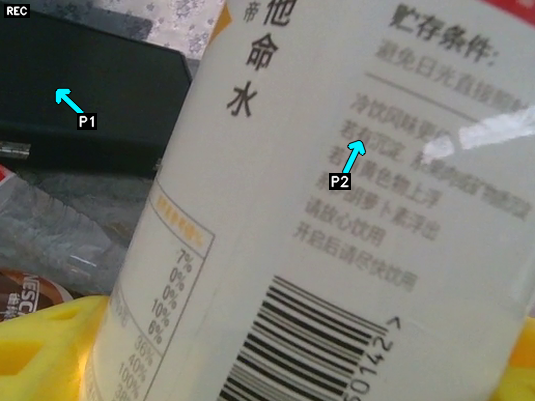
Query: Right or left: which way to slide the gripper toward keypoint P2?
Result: right
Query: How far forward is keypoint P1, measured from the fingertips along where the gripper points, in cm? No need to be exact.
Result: about 36 centimeters
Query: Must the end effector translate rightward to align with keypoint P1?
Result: nope
